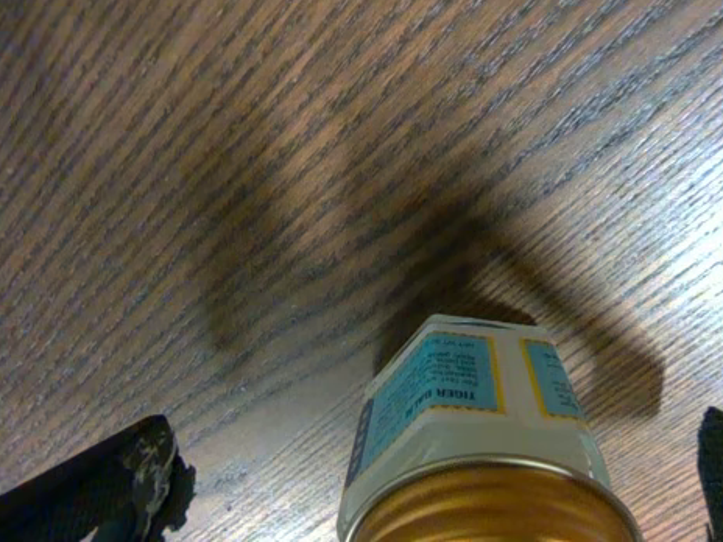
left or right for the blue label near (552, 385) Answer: right
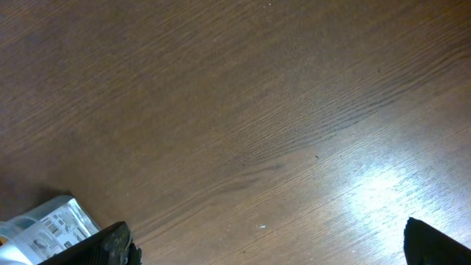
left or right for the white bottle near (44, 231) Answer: left
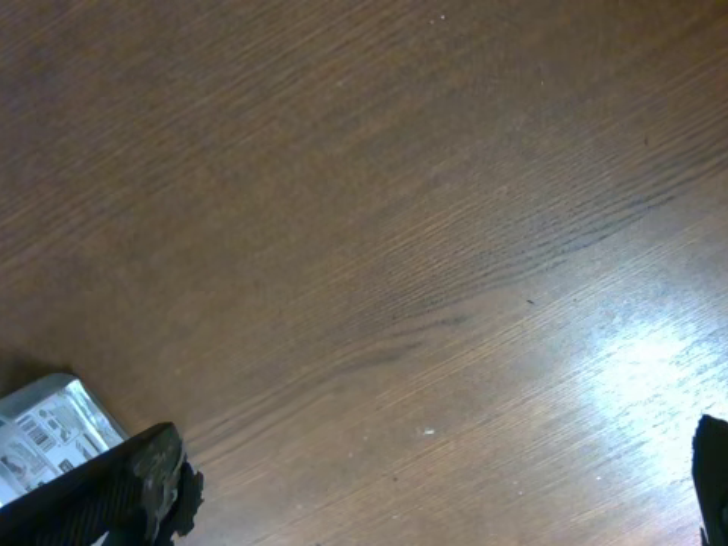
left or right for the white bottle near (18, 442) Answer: left
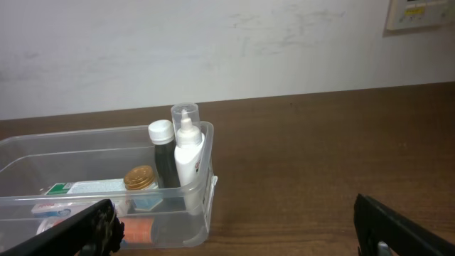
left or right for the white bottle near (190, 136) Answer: left
